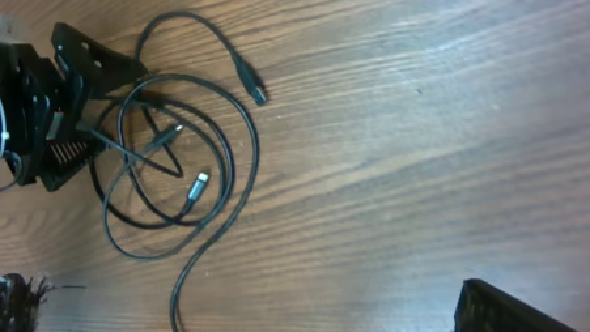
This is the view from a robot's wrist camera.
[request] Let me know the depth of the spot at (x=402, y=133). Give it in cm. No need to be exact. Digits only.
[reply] 32
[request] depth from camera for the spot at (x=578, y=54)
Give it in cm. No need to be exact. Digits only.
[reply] 28
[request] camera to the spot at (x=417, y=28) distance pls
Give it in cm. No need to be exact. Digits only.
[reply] 31
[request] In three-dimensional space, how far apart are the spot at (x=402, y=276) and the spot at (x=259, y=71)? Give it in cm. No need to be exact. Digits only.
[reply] 20
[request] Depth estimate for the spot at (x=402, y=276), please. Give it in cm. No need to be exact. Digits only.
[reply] 34
